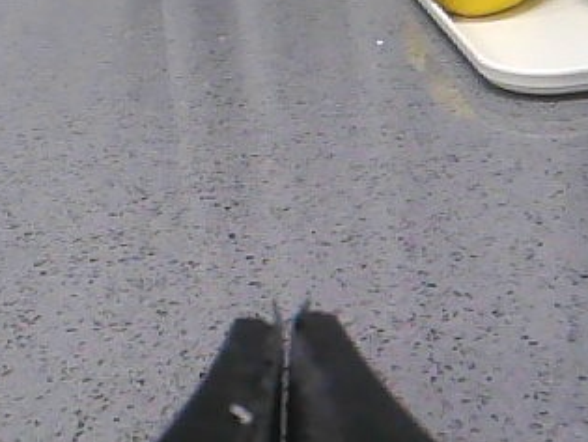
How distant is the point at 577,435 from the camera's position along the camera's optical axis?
0.733 feet

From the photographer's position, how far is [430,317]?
0.883 feet

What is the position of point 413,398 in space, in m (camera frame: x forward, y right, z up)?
(0.240, 0.031, -0.045)

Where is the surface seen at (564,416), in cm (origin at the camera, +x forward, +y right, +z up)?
(22.9, 6.6, -4.7)

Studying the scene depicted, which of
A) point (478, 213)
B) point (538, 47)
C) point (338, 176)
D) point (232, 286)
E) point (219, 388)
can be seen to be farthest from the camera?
point (538, 47)

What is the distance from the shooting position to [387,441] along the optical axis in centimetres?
8.2

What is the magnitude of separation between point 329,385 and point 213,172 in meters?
0.282

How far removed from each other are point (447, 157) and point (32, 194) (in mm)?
166

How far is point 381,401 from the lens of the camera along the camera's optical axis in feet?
0.296

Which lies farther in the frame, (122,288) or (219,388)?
(122,288)

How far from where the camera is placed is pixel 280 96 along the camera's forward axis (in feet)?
1.454

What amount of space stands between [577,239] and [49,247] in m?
0.181

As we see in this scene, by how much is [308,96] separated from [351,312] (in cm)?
18.6

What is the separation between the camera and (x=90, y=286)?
302 mm

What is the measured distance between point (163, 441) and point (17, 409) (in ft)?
0.597

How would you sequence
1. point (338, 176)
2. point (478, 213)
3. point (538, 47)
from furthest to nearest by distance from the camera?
1. point (538, 47)
2. point (338, 176)
3. point (478, 213)

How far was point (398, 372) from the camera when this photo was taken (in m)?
0.250

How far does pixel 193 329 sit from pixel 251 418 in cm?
19.1

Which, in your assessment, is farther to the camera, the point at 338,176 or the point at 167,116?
the point at 167,116

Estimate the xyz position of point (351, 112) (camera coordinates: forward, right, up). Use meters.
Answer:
(0.415, 0.026, 0.049)

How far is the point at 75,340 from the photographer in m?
0.276

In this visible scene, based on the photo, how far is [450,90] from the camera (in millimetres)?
427

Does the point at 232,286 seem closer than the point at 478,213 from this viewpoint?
Yes
